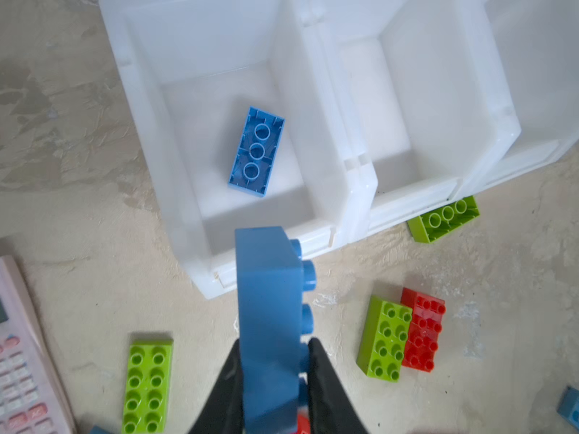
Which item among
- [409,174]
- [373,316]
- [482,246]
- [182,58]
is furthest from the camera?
[482,246]

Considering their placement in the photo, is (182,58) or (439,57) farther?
(439,57)

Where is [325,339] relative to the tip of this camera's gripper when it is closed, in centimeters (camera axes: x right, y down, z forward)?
(4.0, 5.9, 14.0)

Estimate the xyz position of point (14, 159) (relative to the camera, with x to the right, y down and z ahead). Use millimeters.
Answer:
(-218, -43, 178)

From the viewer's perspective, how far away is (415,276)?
25.9 centimetres

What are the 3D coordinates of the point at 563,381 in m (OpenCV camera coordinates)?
(0.307, 0.173, 0.299)

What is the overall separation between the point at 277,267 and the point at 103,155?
20.5cm

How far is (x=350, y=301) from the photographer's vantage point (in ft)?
0.793

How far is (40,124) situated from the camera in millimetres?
182

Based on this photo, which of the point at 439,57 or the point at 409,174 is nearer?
the point at 439,57

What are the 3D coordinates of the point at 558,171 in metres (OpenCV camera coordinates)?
(0.317, -0.051, 0.306)

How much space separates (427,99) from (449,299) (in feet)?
0.624

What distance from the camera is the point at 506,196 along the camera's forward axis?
0.287 meters

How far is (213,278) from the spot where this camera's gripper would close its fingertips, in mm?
86

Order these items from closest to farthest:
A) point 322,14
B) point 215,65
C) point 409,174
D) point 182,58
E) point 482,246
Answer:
point 322,14
point 182,58
point 215,65
point 409,174
point 482,246

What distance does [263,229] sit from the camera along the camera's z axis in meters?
0.091

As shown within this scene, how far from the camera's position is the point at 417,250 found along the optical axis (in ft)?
0.852

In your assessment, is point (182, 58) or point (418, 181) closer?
point (182, 58)

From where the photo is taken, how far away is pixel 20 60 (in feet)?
0.589

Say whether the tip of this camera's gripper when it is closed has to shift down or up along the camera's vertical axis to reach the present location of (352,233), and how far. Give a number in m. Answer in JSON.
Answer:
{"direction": "up", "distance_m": 0.036}

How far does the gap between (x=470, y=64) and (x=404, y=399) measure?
0.927 ft

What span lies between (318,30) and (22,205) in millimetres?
253

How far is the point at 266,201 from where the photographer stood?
0.219 meters

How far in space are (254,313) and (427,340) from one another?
0.230 metres

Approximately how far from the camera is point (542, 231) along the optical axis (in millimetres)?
298

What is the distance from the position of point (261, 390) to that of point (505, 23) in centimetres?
37.0

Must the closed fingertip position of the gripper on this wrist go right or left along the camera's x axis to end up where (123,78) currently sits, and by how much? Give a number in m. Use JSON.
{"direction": "left", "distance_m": 0.086}
